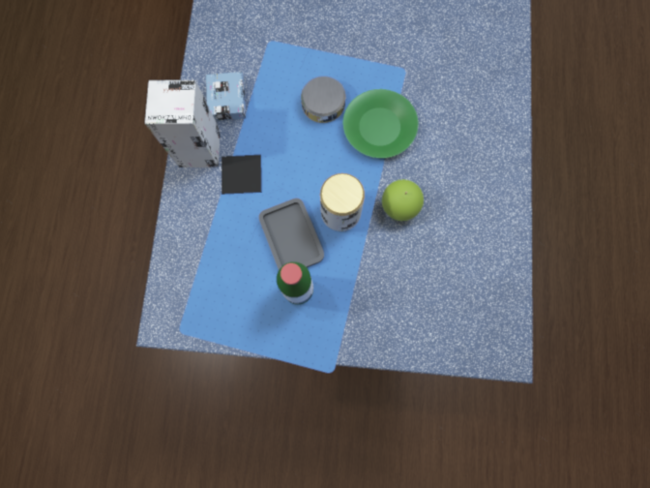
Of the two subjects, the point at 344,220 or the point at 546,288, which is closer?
the point at 344,220

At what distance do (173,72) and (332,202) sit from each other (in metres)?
1.379

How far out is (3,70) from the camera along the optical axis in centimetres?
192.8

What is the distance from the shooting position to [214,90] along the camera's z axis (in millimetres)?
963

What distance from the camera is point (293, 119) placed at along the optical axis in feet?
3.204

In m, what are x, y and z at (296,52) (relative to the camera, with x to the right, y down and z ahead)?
(-0.057, -0.384, 1.009)

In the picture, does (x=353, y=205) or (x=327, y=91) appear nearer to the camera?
(x=353, y=205)

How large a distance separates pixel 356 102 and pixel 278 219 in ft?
0.891

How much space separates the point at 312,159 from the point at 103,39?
1454 millimetres

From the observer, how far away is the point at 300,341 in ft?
2.893

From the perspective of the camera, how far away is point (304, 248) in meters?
0.916

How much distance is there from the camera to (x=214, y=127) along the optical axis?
92.2 cm

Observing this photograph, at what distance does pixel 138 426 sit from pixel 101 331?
342 millimetres

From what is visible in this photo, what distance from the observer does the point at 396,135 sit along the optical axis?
96.3 centimetres

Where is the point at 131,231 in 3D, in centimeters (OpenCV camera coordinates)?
(-69.1, -4.4, 177.7)

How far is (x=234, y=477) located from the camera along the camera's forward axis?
1.592 metres

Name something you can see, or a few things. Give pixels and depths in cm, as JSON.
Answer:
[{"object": "box", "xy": [226, 96], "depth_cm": 96.0}, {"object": "tray", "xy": [291, 233], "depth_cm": 92.2}, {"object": "tile", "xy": [241, 174], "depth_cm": 95.0}, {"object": "bottle", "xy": [295, 283], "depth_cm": 73.9}]

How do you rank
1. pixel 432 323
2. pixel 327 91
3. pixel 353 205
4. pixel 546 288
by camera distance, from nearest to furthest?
pixel 353 205
pixel 432 323
pixel 327 91
pixel 546 288
